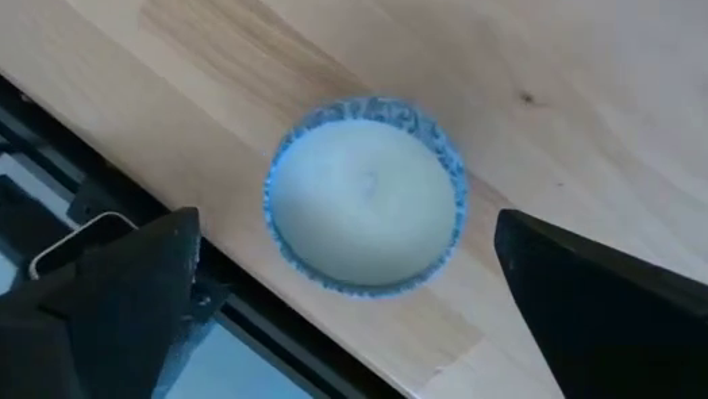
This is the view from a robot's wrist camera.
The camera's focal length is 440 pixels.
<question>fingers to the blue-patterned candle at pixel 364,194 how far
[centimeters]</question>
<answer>2.4 cm</answer>
